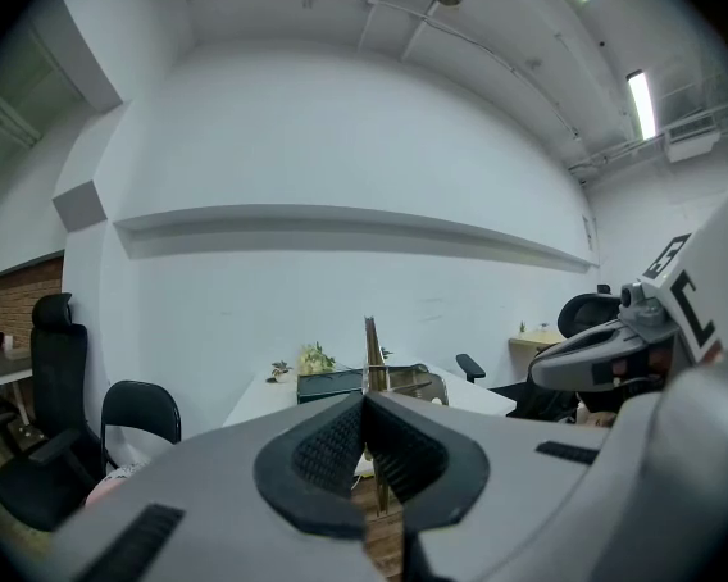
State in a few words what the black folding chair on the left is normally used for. Sitting on
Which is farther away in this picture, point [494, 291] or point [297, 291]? point [494, 291]
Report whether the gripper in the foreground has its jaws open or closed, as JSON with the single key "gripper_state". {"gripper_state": "closed"}
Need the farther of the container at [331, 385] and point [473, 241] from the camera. point [473, 241]
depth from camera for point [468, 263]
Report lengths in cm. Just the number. 116.3
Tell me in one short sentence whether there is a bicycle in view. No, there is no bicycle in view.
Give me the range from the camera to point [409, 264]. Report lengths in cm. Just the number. 103.0
